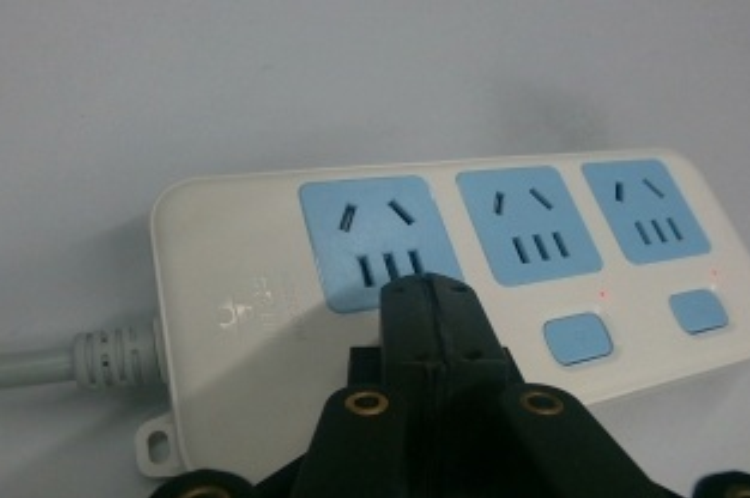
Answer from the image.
<question>What's the grasp width for the blue switch button @ <576, 336>?</question>
<answer>1.0 cm.</answer>
<question>Q: distance between the power strip @ <588, 238> and the blue switch button @ <576, 336>?</question>
<answer>3.0 cm.</answer>
